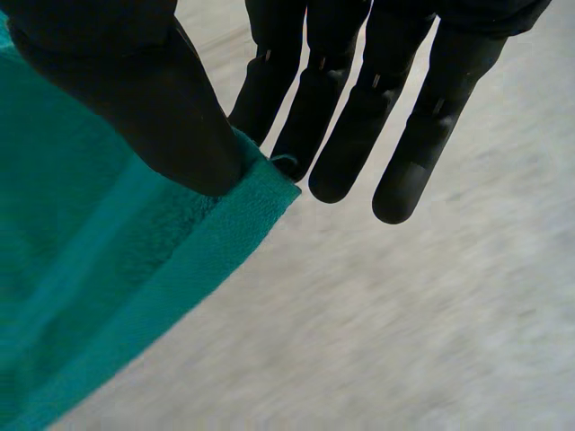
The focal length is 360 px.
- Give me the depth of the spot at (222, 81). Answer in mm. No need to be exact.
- 606 millimetres
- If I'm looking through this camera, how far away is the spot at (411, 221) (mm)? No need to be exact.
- 631 millimetres
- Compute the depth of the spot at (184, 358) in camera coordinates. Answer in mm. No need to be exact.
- 507 millimetres
